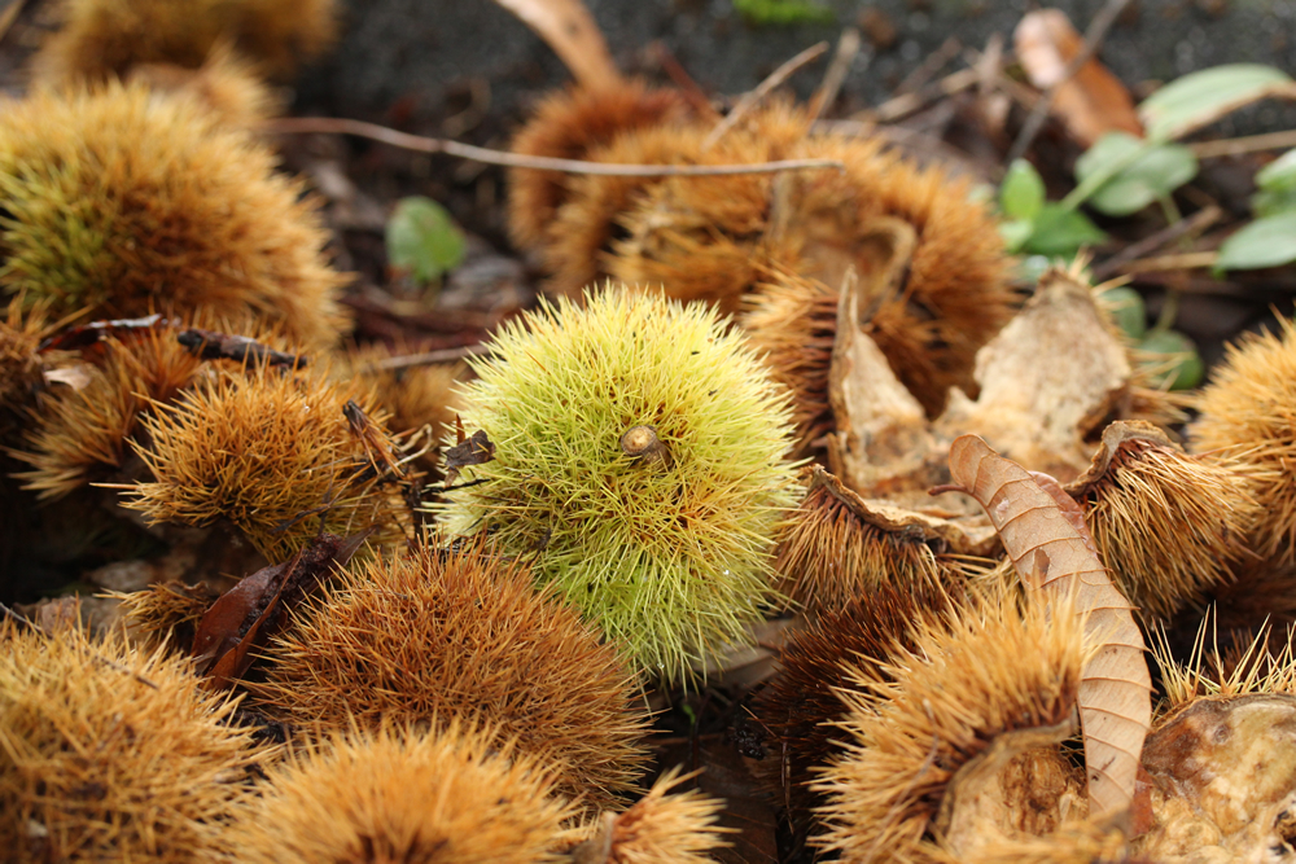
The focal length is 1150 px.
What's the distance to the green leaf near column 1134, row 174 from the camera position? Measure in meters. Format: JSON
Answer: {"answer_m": 0.310}
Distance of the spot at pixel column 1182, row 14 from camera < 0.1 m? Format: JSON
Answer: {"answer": false}
